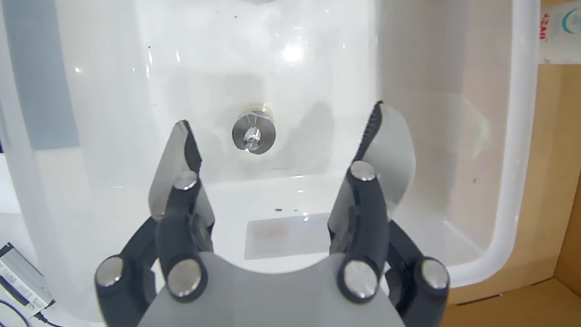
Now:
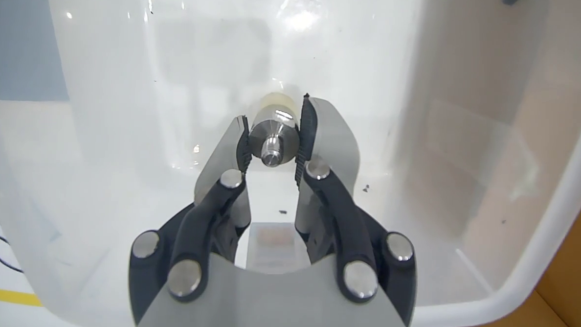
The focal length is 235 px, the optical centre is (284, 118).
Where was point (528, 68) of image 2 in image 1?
[459, 42]
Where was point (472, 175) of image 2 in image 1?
[441, 147]
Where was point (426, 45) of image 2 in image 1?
[385, 46]
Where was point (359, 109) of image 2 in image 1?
[339, 111]
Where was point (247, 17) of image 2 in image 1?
[229, 43]
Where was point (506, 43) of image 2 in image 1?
[440, 28]
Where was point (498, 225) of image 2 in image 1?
[471, 185]
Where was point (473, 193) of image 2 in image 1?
[446, 163]
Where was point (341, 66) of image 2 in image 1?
[315, 74]
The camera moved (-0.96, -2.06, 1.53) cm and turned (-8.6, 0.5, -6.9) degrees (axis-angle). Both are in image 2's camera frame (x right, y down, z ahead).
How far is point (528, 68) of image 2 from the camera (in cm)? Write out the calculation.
Same point in image 1: (459, 42)
Lens distortion: too large to triangulate
Estimated depth ≈ 8.2 cm
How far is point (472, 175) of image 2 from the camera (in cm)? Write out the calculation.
Same point in image 1: (441, 147)
Lens distortion: too large to triangulate
Estimated depth ≈ 10.9 cm
